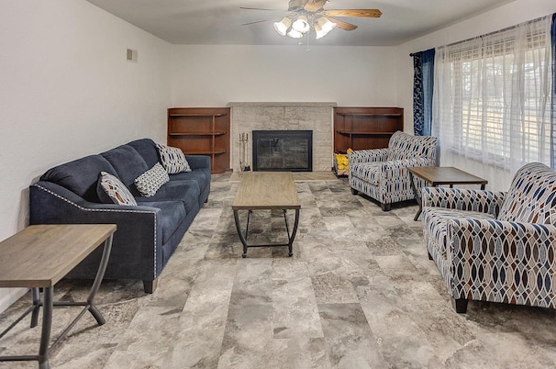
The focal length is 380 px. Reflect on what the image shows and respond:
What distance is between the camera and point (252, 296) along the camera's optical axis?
2.70 meters

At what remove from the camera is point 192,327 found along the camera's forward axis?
7.58 feet

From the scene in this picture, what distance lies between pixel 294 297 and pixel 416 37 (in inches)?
200

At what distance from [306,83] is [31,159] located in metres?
5.37

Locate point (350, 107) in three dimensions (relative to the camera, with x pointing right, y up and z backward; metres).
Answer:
(1.42, 1.49, -7.29)

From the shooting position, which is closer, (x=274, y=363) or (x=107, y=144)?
(x=274, y=363)

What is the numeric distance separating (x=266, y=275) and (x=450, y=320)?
1.35m

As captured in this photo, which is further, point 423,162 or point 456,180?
point 423,162

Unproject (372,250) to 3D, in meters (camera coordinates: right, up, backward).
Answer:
(0.89, -0.62, -3.54)

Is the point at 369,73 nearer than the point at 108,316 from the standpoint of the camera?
No

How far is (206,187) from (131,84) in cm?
168

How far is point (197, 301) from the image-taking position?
262 cm

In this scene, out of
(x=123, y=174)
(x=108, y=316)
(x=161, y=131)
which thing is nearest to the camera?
(x=108, y=316)

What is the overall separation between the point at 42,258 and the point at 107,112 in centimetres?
278

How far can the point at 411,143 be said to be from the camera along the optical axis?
18.1ft

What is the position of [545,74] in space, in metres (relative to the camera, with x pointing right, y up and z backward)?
(2.41, 0.99, -3.35)

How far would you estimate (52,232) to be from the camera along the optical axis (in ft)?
7.16

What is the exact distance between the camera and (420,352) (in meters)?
2.06

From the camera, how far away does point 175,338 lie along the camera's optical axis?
2203 millimetres

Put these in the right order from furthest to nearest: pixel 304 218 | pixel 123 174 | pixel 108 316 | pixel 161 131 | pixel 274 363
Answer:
pixel 161 131, pixel 304 218, pixel 123 174, pixel 108 316, pixel 274 363

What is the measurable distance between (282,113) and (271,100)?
0.34 meters

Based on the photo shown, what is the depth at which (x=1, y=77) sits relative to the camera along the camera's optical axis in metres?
2.49

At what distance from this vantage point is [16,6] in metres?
2.65
